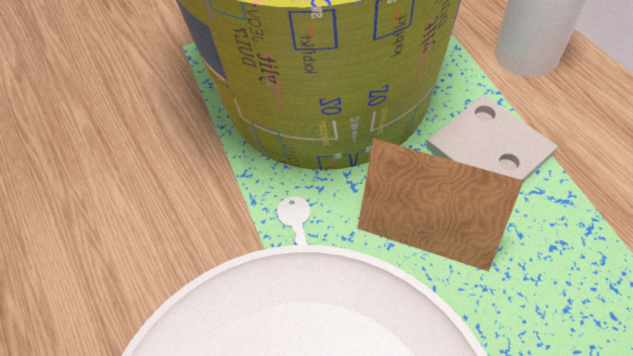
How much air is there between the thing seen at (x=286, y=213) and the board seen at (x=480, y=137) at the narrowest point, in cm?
Around 9.7 cm
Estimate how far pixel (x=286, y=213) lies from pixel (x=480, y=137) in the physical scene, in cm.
Around 14.7 cm
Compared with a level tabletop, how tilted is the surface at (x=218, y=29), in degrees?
Around 88°
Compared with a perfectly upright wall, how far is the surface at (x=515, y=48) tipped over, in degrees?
Around 1°
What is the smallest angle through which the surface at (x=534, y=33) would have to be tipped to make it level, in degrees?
Around 89°
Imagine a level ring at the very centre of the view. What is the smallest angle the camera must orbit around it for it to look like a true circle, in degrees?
Around 32°
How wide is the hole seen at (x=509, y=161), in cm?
Around 1.4 cm
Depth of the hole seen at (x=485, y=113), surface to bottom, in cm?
Around 0.8 cm
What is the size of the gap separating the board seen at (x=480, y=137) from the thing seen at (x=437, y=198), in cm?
Around 2.0 cm
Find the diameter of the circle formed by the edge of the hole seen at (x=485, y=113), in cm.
Around 1.5 cm
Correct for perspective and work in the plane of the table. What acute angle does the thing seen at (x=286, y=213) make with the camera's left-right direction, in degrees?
Around 77°
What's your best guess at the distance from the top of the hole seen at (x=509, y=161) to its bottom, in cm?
Around 0.7 cm
